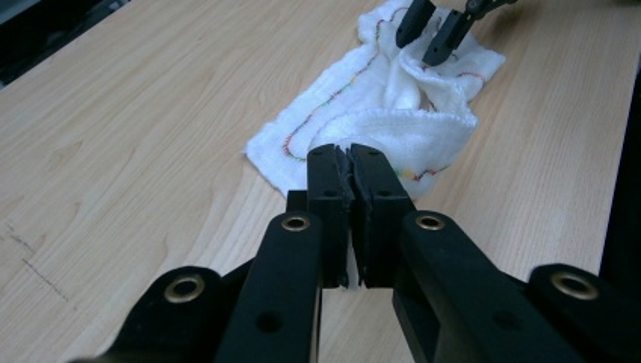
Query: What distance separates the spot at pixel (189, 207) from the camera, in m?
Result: approximately 0.255 meters
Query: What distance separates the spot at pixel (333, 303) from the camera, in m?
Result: approximately 0.200 meters
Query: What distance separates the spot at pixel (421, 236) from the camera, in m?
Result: approximately 0.072 meters
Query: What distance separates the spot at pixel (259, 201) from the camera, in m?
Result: approximately 0.248 meters
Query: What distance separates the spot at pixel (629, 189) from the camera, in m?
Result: approximately 0.218 meters
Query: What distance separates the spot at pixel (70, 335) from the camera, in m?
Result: approximately 0.212 meters
